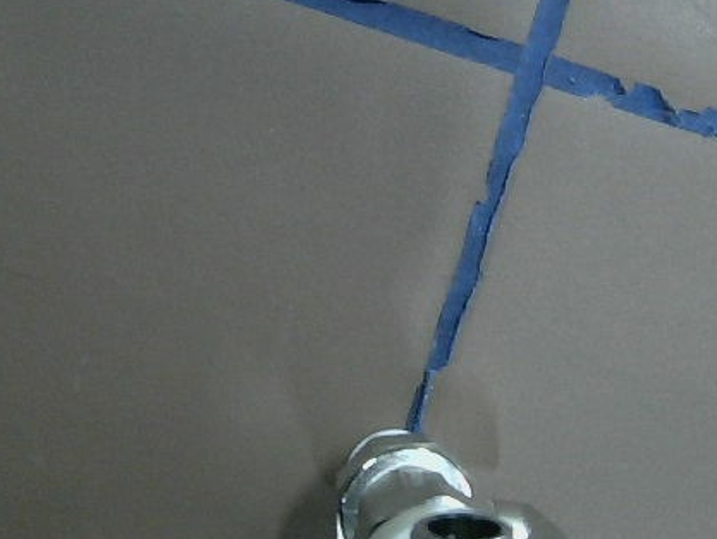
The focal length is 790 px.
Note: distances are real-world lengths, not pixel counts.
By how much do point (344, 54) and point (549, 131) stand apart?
7.1cm

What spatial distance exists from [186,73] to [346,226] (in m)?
0.07

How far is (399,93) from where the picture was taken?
0.847 ft

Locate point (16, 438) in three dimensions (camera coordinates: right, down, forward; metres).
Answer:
(-0.110, 0.054, 0.261)

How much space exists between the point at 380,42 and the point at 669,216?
11.1 cm

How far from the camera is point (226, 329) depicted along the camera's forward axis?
260mm

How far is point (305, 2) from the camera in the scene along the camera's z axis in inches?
10.14

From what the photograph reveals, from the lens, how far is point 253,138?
25.9 centimetres

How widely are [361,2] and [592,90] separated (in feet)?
0.26

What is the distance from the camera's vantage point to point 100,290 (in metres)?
0.26

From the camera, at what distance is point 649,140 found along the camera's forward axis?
25.9 cm

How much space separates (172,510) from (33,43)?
0.511ft

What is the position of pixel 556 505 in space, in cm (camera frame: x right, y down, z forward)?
(6.6, 7.9, 26.2)

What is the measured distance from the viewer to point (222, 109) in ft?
0.85

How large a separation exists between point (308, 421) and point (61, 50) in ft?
0.47

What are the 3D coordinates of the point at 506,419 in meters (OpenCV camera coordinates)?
(0.049, 0.050, 0.261)

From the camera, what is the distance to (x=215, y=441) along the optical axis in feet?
0.86

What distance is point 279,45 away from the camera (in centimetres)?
25.8
